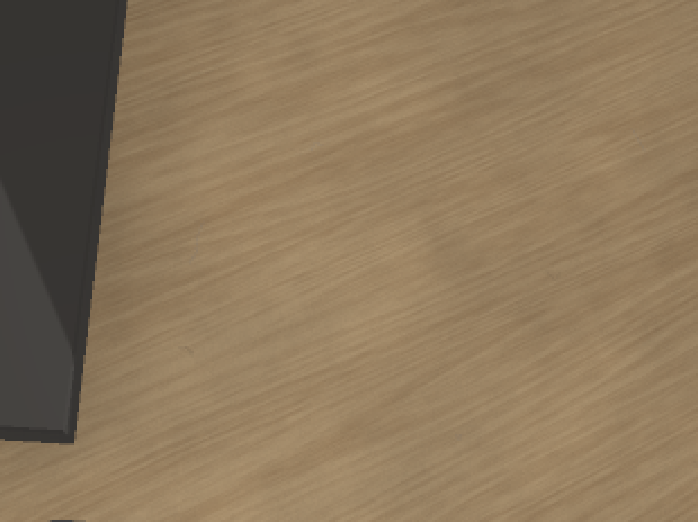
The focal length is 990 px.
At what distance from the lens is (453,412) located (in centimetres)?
28.0

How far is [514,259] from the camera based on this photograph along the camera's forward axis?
29.6cm

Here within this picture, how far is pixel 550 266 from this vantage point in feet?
0.976

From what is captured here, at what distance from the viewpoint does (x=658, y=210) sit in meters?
0.310

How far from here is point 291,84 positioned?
0.298m

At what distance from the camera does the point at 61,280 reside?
9.47 inches

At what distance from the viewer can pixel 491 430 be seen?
0.920ft

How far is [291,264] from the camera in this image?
0.927ft

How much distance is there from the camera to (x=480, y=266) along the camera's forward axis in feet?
0.962
